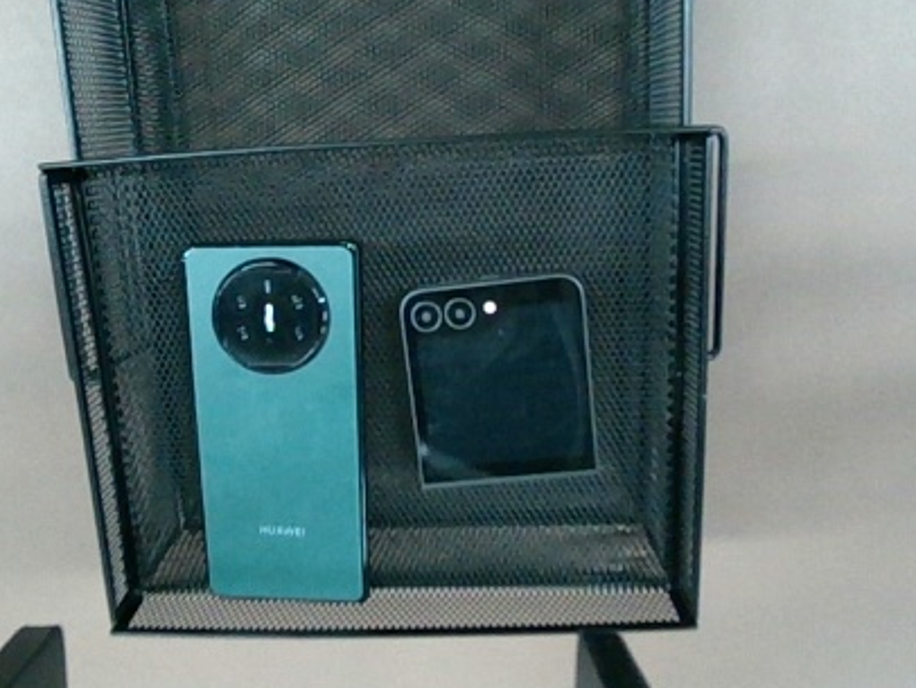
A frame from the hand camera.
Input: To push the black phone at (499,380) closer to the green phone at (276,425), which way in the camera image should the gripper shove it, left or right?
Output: Left
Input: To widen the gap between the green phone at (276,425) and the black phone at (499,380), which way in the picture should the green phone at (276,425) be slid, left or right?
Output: Left
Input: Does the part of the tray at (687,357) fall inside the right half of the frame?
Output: Yes
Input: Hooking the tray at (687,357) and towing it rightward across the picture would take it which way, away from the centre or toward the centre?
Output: Away from the centre
